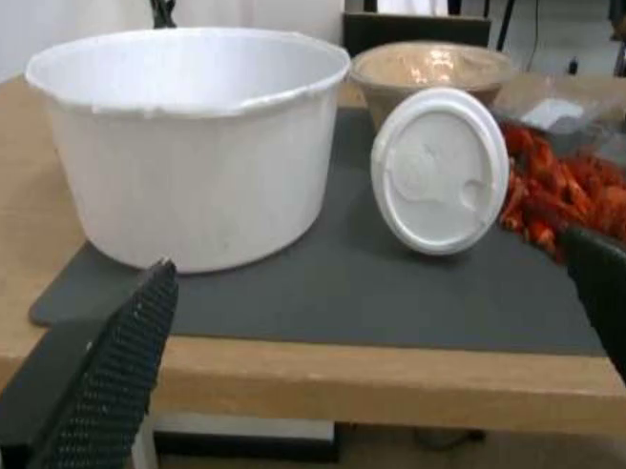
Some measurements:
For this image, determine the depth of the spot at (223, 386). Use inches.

Roughly 10.2 in

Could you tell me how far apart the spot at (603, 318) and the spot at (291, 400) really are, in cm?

Roughly 18.3 cm

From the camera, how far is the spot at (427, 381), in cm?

Roughly 25.1 cm

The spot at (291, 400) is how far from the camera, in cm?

Roughly 25.8 cm

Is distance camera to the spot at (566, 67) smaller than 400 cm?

Yes

